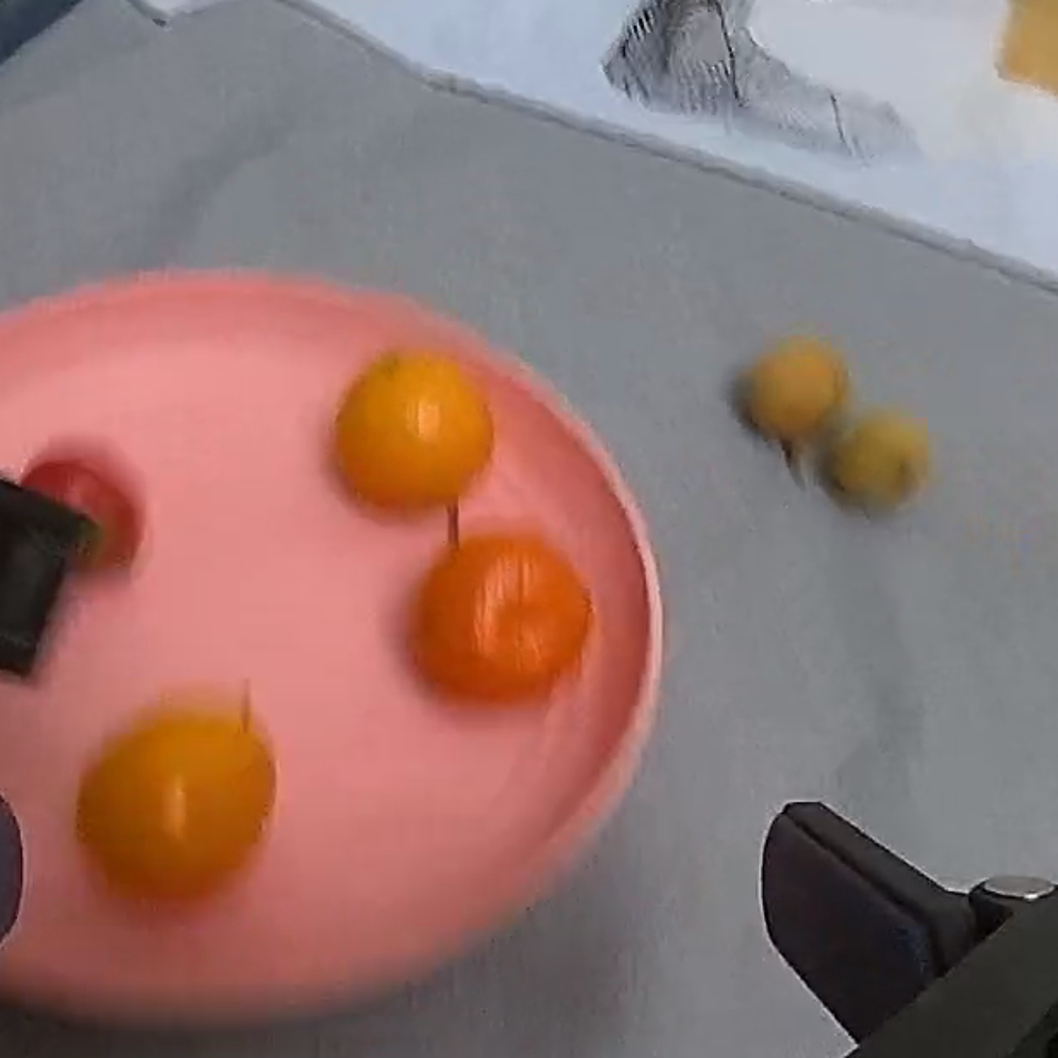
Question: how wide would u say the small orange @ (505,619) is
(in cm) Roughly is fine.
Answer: roughly 4 cm

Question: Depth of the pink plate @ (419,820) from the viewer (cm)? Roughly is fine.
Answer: roughly 26 cm

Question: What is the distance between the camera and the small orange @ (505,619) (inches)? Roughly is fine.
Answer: roughly 10 in

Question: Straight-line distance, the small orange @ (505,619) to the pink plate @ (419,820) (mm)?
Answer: roughly 45 mm

